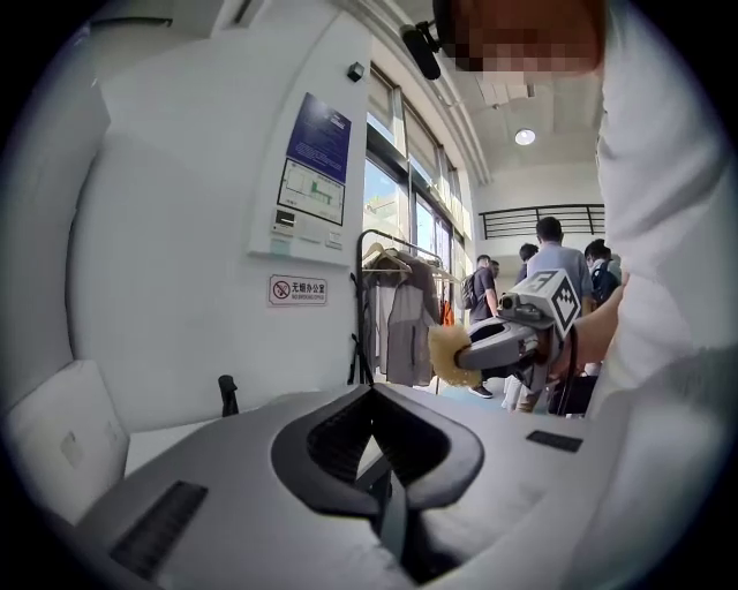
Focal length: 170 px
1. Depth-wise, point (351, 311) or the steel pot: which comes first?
I don't see any steel pot in this image.
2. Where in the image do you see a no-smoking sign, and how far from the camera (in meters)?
(299, 290), 0.652 m
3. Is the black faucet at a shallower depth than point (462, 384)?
This image doesn't seem to have a black faucet in it.
